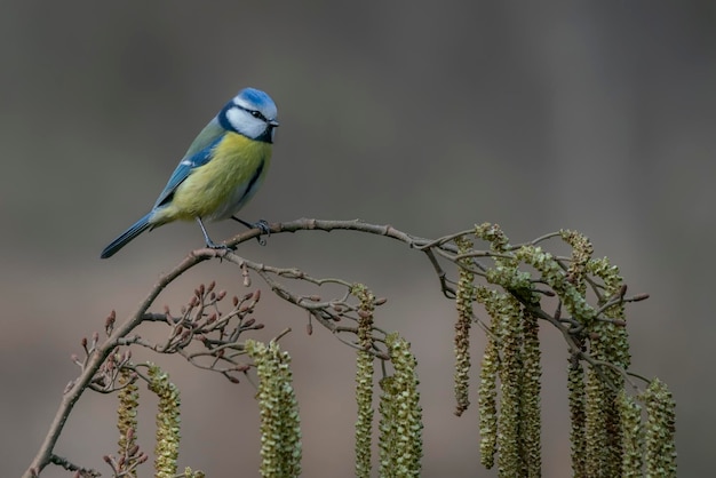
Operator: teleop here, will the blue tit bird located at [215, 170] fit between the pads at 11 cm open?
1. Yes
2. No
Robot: 1
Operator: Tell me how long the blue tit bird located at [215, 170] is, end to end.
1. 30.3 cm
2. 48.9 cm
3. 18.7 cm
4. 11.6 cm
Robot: 4
